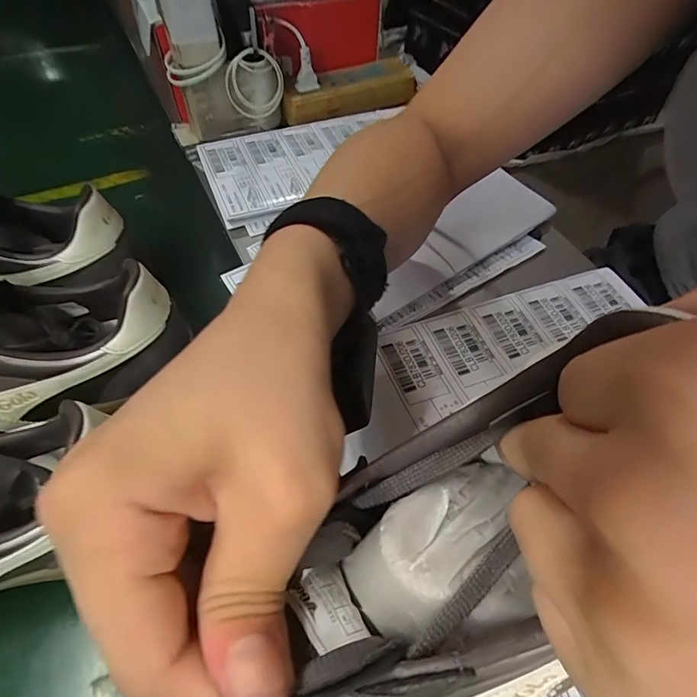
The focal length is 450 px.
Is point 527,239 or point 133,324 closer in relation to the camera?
point 133,324

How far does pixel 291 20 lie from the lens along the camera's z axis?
45.5cm

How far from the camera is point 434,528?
12.9 cm

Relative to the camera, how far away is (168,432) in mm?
107

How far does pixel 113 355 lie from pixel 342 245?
174mm

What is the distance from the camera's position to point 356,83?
499 mm

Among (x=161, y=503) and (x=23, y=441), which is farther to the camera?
(x=23, y=441)

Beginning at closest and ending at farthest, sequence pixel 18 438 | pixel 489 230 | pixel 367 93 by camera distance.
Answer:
pixel 18 438
pixel 489 230
pixel 367 93

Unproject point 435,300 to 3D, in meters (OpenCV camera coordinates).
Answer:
(0.068, -0.038, 0.354)

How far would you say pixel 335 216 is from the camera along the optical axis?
19.0 centimetres

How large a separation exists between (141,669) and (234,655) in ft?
0.07

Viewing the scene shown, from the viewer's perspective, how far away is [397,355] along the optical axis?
0.31m

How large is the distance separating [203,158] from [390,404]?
1.083 ft

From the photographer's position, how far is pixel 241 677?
9.7cm

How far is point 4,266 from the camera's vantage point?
31.4cm

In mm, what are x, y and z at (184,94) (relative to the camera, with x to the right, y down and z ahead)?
(-161, -249, 445)

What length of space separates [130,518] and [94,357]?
206mm

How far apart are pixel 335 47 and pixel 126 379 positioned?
42.0 cm

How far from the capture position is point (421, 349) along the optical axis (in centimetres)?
31.1

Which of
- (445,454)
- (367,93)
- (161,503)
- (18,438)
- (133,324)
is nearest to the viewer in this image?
(161,503)

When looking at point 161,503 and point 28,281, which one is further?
point 28,281

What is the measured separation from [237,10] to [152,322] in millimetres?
294

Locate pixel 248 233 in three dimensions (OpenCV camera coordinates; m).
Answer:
(-0.090, -0.103, 0.406)
